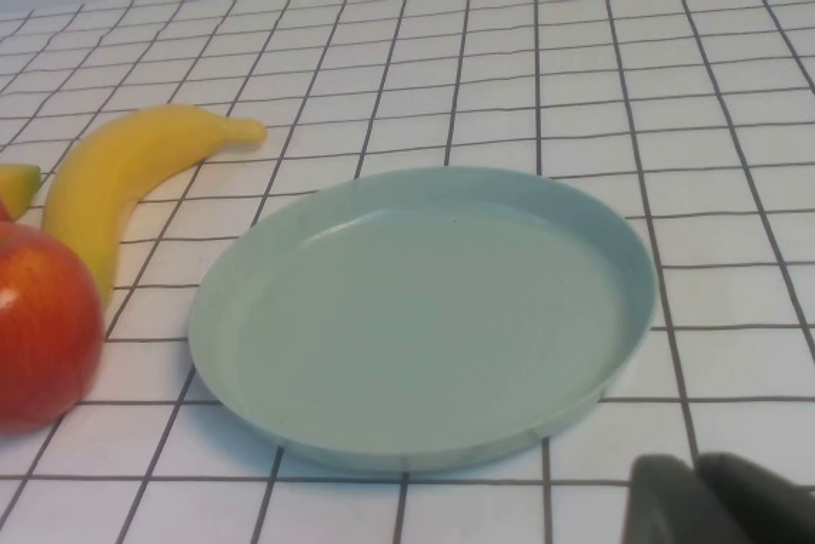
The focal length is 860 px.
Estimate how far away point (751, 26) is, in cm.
55.3
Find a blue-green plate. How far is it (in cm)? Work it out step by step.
Position in the image: (427, 314)
Opposite edges: (188, 329), (654, 311)
Size in the image = sqrt((654 - 188)**2 + (329 - 311)**2) = 466 px
Actual size ~ 18.6 cm
Depth = focal length * actual size / size in the image = 860 * 18.6 / 466 = 34.3 cm
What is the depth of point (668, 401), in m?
0.316
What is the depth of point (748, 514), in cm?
9.7
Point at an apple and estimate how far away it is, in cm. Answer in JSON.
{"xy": [2, 320], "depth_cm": 30.6}
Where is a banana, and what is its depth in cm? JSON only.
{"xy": [126, 163], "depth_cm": 45.0}
